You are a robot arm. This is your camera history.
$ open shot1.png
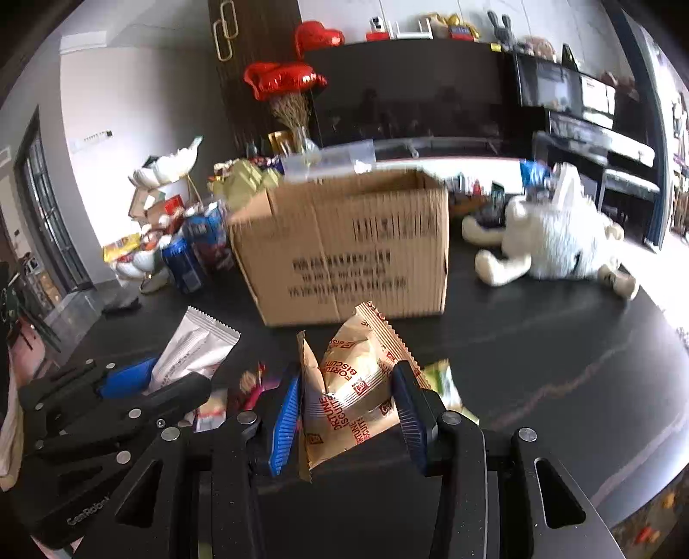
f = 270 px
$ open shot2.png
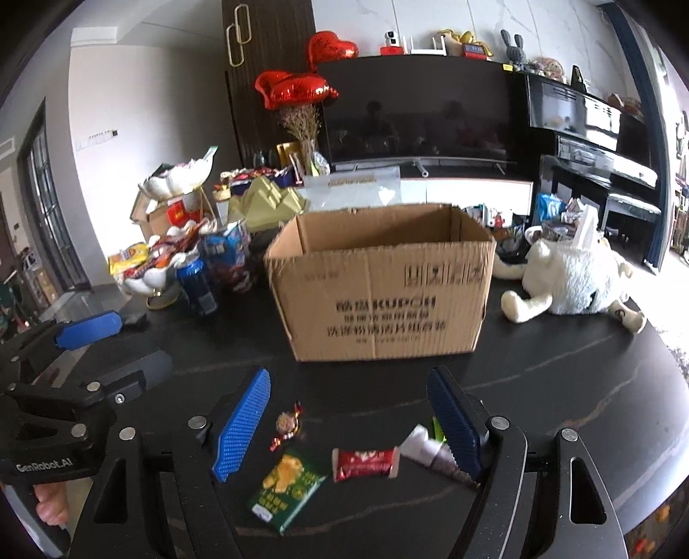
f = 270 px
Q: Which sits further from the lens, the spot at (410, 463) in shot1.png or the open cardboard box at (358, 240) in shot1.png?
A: The open cardboard box at (358, 240) in shot1.png
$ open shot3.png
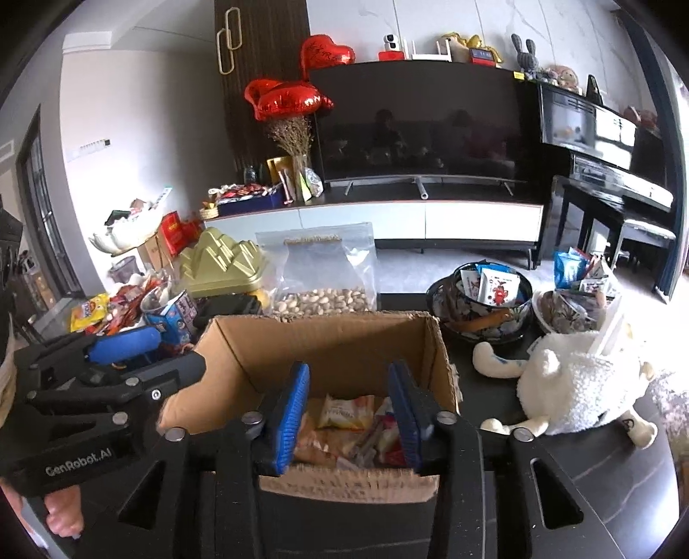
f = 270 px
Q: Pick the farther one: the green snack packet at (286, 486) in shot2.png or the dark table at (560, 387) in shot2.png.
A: The dark table
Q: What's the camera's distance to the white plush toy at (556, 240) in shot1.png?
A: 0.288 m
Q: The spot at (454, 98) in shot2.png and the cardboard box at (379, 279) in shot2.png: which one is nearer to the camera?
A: The cardboard box at (379, 279) in shot2.png
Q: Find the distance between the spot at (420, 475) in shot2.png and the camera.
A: 0.202 m
